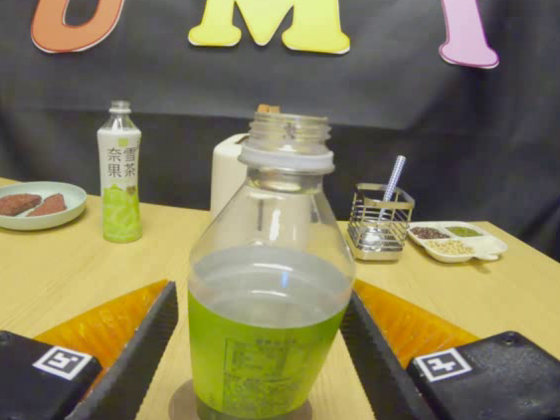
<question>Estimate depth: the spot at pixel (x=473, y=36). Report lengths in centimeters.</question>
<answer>55.5cm</answer>
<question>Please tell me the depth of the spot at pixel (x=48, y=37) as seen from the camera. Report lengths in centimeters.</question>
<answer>52.6cm</answer>
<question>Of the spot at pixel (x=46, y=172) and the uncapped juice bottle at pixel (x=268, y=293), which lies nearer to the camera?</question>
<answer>the uncapped juice bottle at pixel (x=268, y=293)</answer>
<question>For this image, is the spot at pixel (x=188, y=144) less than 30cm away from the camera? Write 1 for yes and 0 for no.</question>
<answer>0</answer>
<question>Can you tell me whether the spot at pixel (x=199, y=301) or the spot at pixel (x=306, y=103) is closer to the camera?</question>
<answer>the spot at pixel (x=199, y=301)</answer>
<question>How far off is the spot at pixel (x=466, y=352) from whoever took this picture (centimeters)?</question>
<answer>7.9cm</answer>
